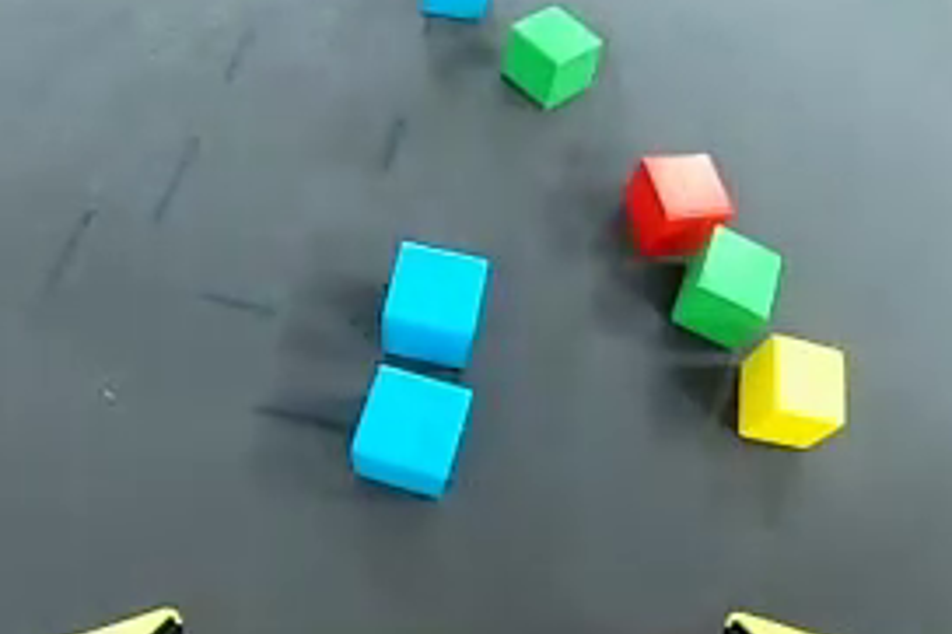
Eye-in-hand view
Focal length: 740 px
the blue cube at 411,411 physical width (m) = 0.03
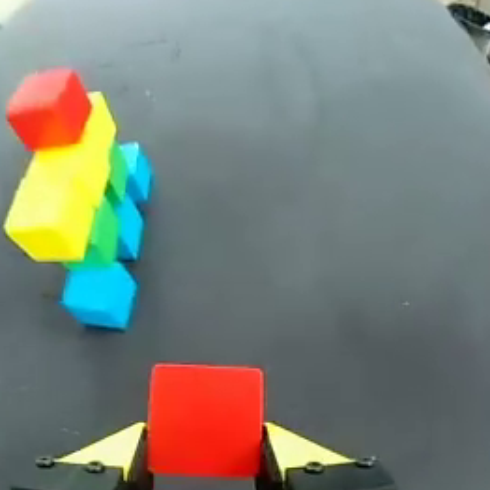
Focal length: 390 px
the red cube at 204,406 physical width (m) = 0.03
